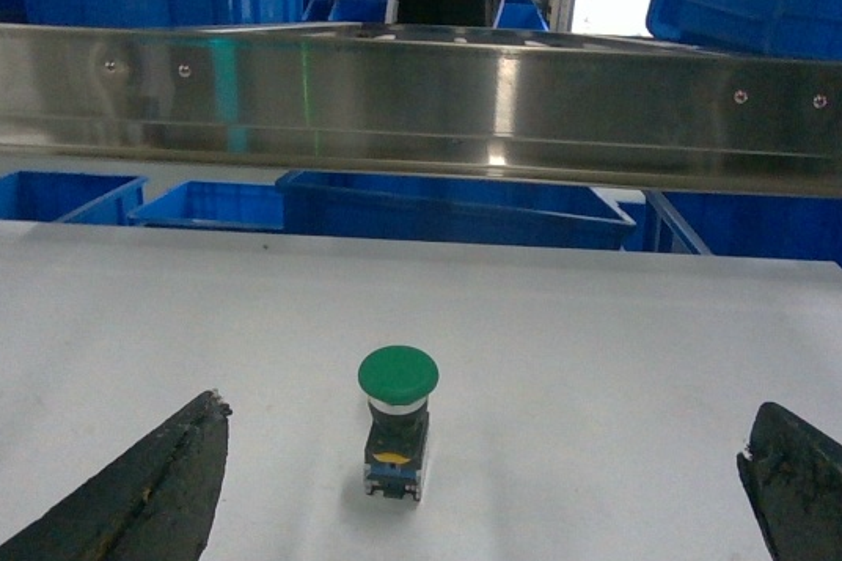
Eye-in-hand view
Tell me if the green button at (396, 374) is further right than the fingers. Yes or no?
no
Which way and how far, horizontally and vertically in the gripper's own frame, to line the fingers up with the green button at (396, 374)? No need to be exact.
Move 3 cm left and 12 cm down.
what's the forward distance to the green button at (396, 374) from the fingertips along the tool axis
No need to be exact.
Estimated 16 cm.
